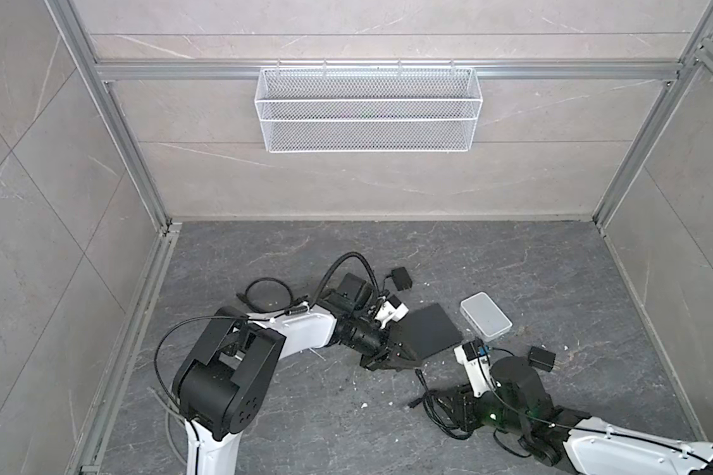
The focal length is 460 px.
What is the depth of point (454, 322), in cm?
102.9
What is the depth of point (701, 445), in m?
0.49
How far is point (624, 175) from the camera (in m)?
1.14
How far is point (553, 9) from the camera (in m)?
0.87
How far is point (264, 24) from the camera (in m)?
0.88
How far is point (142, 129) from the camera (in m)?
1.07
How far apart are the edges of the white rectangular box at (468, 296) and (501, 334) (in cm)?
11.0
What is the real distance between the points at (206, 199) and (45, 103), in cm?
44.7
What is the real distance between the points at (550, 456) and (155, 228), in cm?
109.1
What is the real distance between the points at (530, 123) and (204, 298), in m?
0.85
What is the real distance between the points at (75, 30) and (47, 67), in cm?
9.2
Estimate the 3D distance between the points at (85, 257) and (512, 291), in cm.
93.5
